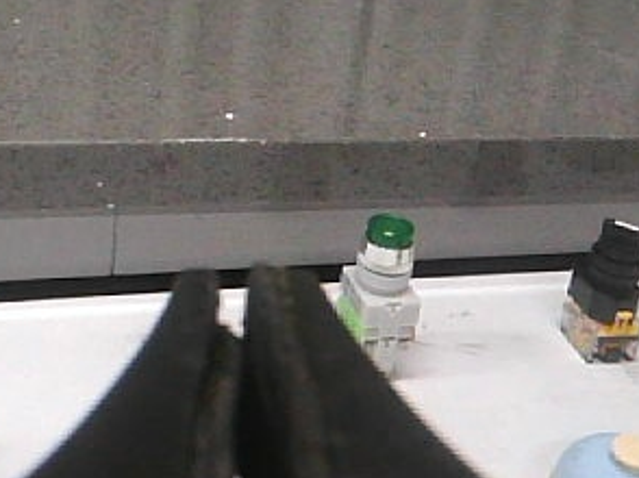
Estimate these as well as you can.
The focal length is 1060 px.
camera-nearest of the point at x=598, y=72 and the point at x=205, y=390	point at x=205, y=390
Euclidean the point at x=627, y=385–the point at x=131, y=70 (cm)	33
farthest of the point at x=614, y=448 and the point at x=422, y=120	point at x=422, y=120
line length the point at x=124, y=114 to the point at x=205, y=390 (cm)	50
